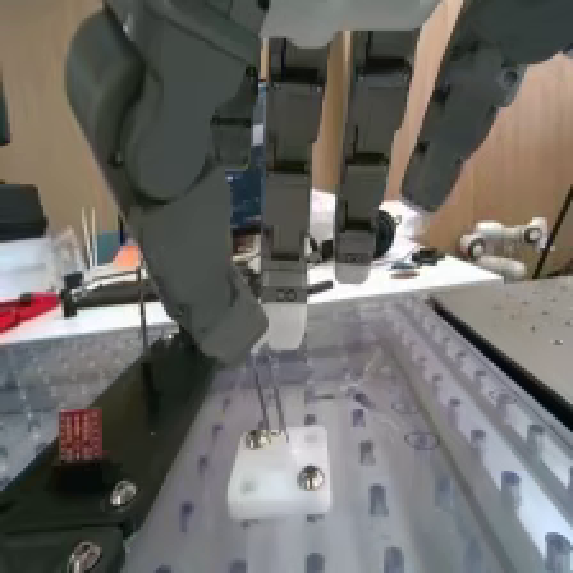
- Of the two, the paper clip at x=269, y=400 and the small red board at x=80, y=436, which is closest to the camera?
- The small red board.
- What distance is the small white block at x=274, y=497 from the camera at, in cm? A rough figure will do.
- 13cm.
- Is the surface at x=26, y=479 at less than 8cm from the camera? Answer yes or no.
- No.
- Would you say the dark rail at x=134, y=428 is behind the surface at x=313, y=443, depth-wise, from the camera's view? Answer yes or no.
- Yes.
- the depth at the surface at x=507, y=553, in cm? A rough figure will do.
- 11cm.
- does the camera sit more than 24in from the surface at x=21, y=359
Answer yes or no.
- No.
